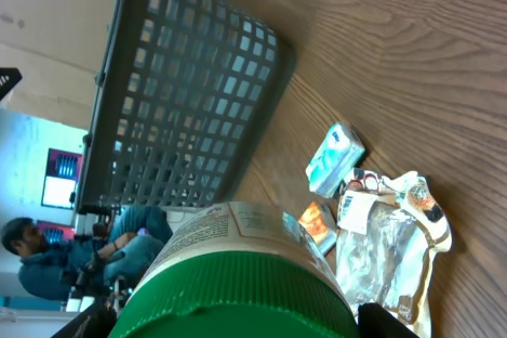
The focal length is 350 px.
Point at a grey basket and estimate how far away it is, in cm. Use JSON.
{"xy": [196, 74], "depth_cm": 50.7}
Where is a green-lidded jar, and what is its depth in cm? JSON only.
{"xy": [237, 321], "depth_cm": 6.3}
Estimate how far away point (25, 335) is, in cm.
43.2
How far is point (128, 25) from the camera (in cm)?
43.1
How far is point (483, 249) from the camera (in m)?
0.261
